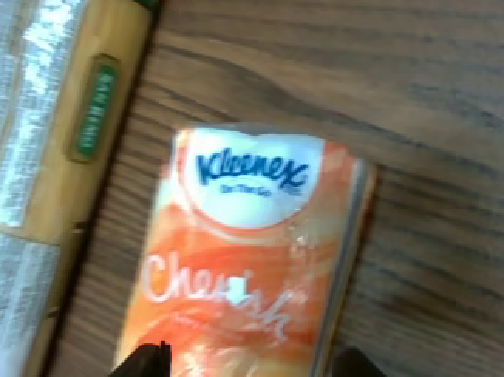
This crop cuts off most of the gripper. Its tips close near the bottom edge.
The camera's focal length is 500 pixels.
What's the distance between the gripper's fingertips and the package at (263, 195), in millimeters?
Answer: Close to 40 mm.
